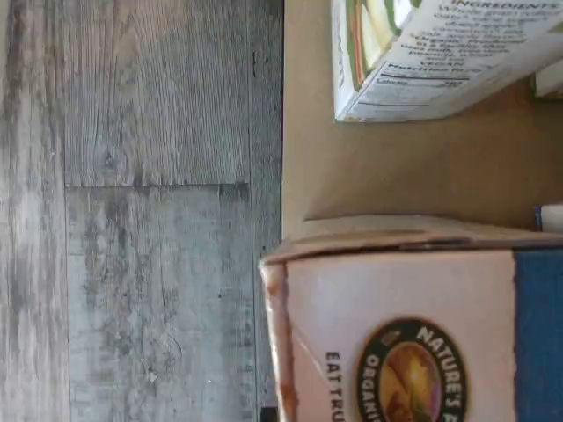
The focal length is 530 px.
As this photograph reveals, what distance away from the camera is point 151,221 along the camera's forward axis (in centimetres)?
38.4

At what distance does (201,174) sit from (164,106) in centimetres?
5.6

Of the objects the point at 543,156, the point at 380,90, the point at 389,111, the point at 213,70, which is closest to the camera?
the point at 380,90

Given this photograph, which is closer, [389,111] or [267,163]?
[389,111]

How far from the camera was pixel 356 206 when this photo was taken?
0.991ft

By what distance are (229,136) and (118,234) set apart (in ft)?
0.35

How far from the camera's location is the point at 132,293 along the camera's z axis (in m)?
0.38

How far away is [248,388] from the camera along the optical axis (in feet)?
1.26

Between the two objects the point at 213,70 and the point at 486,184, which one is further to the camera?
the point at 213,70

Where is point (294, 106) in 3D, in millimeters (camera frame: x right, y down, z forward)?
(3, -65, 302)

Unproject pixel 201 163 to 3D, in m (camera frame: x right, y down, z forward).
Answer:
(-0.064, -0.041, 0.383)

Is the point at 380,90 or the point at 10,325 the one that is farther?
the point at 10,325

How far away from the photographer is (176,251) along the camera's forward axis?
38.4 cm

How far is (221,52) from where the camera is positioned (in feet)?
1.25

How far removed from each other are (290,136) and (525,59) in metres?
0.15

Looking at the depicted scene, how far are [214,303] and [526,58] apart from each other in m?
0.27

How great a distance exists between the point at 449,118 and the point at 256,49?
0.508 feet

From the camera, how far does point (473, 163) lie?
300mm

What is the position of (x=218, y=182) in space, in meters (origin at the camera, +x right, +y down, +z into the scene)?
(-0.051, -0.028, 0.383)

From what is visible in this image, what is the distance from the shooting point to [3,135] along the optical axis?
0.39 meters

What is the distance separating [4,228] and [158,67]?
160mm

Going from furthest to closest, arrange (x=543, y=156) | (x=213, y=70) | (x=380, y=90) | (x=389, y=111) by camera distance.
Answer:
(x=213, y=70), (x=543, y=156), (x=389, y=111), (x=380, y=90)

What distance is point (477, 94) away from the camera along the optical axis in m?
0.23
